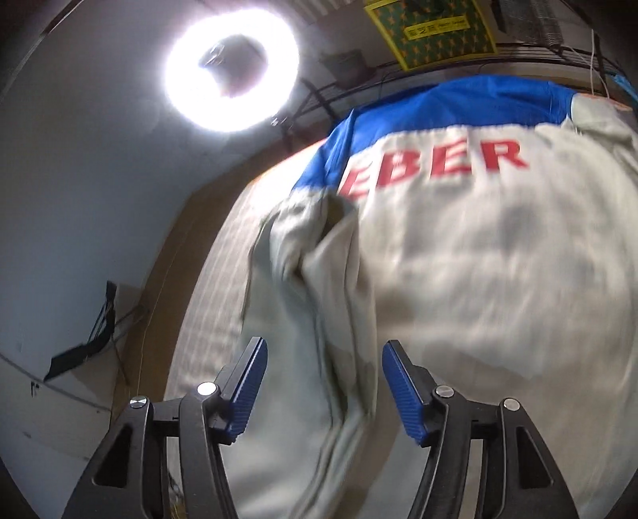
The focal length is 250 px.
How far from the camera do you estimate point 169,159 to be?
76.93 inches

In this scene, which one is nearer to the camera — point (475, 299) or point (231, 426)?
point (231, 426)

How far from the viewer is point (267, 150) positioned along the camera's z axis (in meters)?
1.556

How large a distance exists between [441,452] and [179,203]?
2747 mm

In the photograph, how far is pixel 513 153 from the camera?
165mm

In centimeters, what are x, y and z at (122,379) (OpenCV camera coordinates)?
(-172.1, 87.2, 146.4)

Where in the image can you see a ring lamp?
(232, 66)

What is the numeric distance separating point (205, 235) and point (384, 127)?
4.756 ft

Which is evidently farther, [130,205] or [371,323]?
[130,205]

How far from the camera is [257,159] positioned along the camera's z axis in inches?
62.46

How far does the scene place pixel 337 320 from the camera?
0.141 m

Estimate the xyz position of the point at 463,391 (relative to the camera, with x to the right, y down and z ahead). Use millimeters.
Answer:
(90, 72, 125)

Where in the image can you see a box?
[431, 31]

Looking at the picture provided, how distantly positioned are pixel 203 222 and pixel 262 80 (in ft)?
4.525

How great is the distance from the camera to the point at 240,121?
453mm

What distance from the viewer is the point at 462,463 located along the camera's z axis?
4.2 cm

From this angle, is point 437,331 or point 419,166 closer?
point 437,331

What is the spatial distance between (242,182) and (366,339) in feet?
5.349

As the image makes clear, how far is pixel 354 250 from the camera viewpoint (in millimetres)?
157
